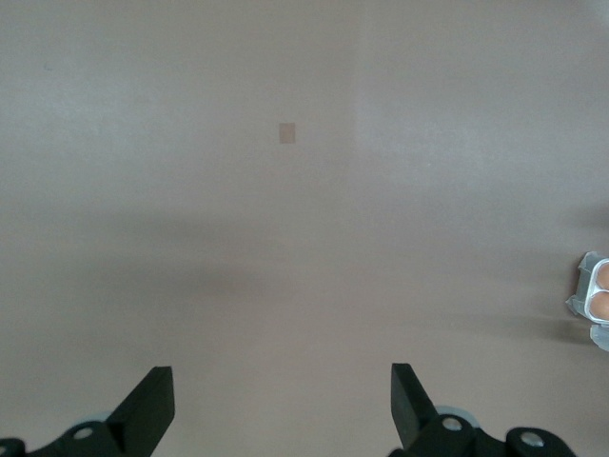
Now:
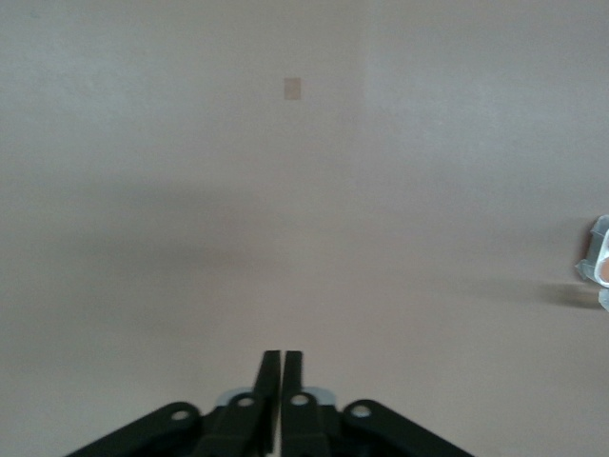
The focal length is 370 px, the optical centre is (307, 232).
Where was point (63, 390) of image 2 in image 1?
[53, 432]
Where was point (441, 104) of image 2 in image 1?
[428, 147]
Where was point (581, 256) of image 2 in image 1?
[571, 292]
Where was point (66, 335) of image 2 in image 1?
[59, 374]
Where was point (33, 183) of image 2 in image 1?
[36, 222]
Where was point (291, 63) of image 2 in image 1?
[286, 110]
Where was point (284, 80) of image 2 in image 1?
[280, 125]
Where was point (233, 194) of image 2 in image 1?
[230, 233]
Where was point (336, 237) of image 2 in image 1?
[330, 274]
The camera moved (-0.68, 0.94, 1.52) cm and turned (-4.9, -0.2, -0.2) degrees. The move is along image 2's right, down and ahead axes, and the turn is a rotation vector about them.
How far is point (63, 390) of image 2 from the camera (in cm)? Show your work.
Same point in image 1: (53, 432)
Lens distortion: small
Without the rotation = (53, 432) rotated by (4.9, 0.2, 0.2) degrees = (65, 392)
Shift in x = 65 − 63 = 2 px, too small to triangulate
Depth ≈ 65.0 cm
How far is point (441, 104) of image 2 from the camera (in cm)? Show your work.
Same point in image 1: (428, 147)
Lens distortion: small
Without the rotation = (428, 147) rotated by (4.9, 0.2, 0.2) degrees = (433, 113)
Shift in y = 113 − 104 = 9 px, too small to triangulate
Depth ≈ 52.4 cm
